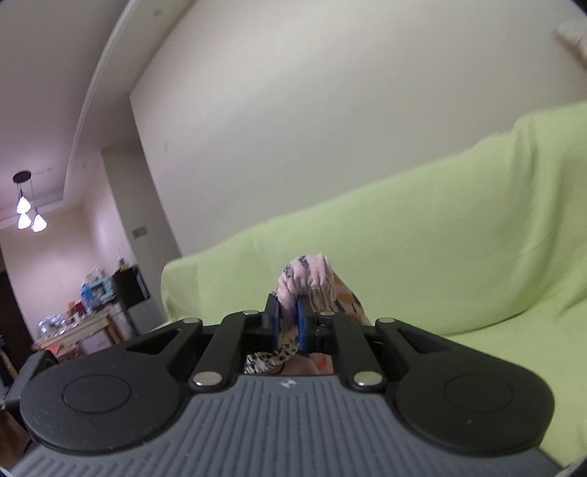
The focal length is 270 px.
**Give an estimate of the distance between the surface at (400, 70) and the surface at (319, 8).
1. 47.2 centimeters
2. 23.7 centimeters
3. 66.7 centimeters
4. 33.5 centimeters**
1

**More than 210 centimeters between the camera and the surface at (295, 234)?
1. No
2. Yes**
1

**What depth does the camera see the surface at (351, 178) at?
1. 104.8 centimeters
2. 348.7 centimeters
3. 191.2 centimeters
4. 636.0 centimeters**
1

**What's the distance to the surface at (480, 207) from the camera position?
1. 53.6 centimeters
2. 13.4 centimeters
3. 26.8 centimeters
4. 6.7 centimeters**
1

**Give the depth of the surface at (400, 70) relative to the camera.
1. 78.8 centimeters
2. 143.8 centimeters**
1

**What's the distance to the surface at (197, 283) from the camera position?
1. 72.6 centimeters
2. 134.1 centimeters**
2

